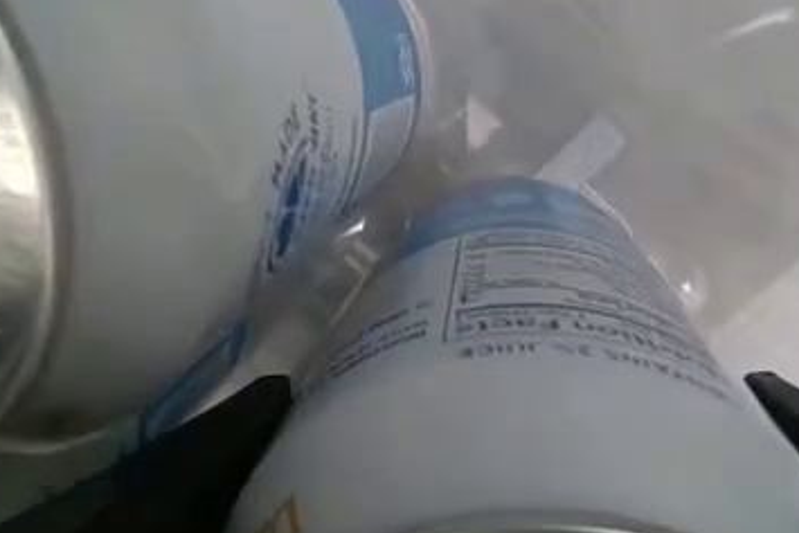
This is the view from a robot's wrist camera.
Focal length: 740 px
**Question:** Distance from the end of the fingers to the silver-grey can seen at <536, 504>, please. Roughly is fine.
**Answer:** approximately 2 in

